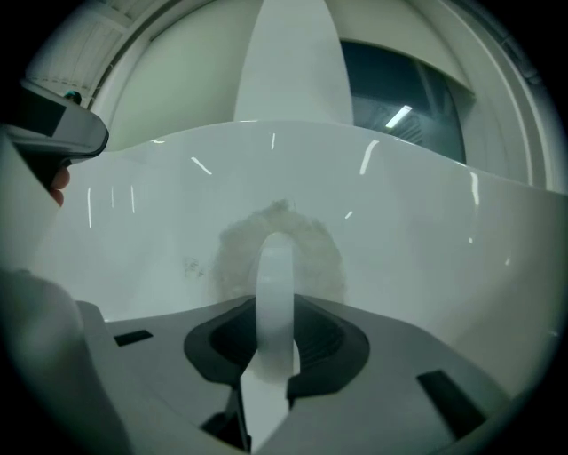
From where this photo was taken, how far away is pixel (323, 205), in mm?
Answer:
around 134 millimeters
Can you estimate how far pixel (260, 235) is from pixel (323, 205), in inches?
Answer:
around 2.8 inches
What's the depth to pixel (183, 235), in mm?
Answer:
around 137 millimeters
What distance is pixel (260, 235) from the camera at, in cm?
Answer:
around 13.1 centimeters
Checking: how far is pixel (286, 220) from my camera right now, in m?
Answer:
around 0.132 meters
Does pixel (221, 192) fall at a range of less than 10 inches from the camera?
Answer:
yep
